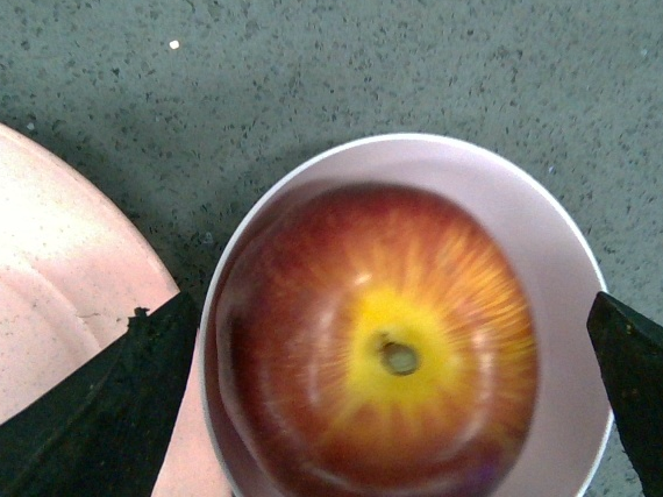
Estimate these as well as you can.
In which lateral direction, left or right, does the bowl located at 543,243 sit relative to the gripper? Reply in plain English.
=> Confirmed: right.
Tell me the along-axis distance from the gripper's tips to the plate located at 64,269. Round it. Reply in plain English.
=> Still 0.03 metres.
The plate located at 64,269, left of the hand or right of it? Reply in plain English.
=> Left, no doubt.
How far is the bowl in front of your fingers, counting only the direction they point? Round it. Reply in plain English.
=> It's 0.03 metres.
